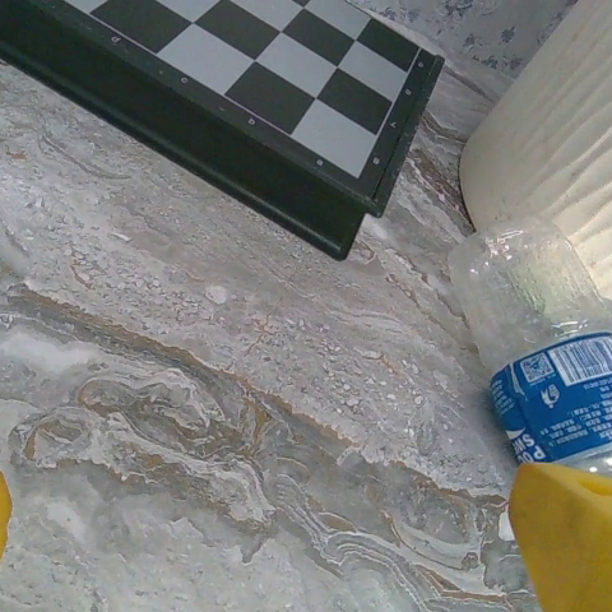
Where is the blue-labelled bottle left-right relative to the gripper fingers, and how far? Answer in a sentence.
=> Lining my fingers up with the blue-labelled bottle takes a sideways move of 13.8 centimetres to the right.
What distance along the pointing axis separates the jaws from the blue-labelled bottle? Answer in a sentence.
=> The blue-labelled bottle lies ahead of the gripper tips, along the gripper axis, by 11.4 centimetres.
